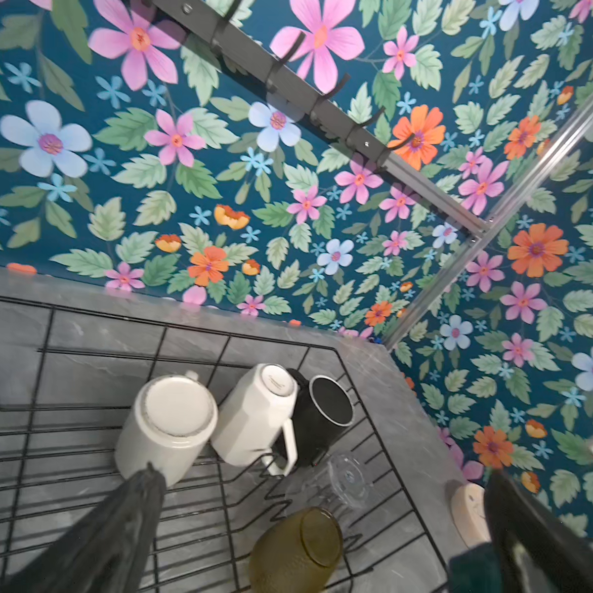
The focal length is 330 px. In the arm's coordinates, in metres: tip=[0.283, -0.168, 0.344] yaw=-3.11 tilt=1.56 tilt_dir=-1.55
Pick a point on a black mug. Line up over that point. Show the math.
Black mug: at (323, 412)
Going straight down, the gripper lands: below the image
Offset right in the image ≈ 0.130 m
Offset up in the image ≈ 0.261 m
Image right, in the arm's axes = (cos(yaw), sin(yaw)) = (cos(-3.11), sin(-3.11)) = (-1.000, -0.032)
Image up, in the arm's axes = (-sin(yaw), cos(yaw)) = (0.032, -1.000)
Move = offset right × image right + offset up × image up = 0.130 × (-1.000, -0.032) + 0.261 × (0.032, -1.000) = (-0.122, -0.265) m
New position = tip + move = (0.283, -0.168) + (-0.122, -0.265) = (0.161, -0.433) m
Length of the move = √((-0.122)² + (-0.265)²) = 0.292 m
Lined up before moving (within 0.02 m)? 0.292 ≥ 0.02, so no
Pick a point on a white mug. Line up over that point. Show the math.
White mug: at (172, 418)
Going straight down, the gripper lands: below the image
Offset right in the image ≈ -0.036 m
Offset up in the image ≈ 0.185 m
Image right, in the arm's axes = (cos(yaw), sin(yaw)) = (cos(-3.11), sin(-3.11)) = (-1.000, -0.032)
Image up, in the arm's axes = (-sin(yaw), cos(yaw)) = (0.032, -1.000)
Move = offset right × image right + offset up × image up = -0.036 × (-1.000, -0.032) + 0.185 × (0.032, -1.000) = (0.042, -0.184) m
New position = tip + move = (0.283, -0.168) + (0.042, -0.184) = (0.325, -0.352) m
Length of the move = √(0.042² + (-0.184)²) = 0.189 m
Lined up before moving (within 0.02 m)? 0.189 ≥ 0.02, so no
